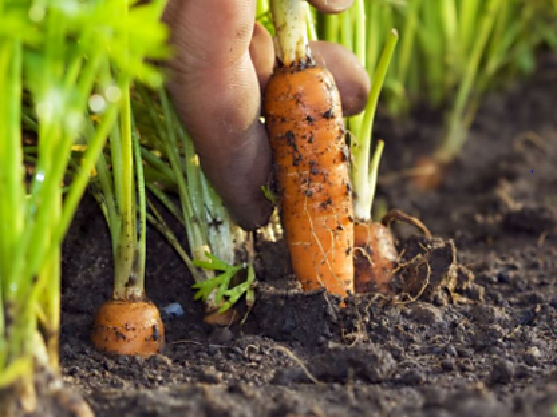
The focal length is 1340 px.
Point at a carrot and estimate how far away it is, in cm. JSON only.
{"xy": [303, 116], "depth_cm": 40.4}
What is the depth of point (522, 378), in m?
0.358
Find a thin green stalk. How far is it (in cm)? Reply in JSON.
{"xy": [366, 139], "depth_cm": 44.3}
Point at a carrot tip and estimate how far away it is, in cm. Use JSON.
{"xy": [129, 329], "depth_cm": 38.4}
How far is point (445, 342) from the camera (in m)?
0.389
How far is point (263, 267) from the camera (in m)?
0.427
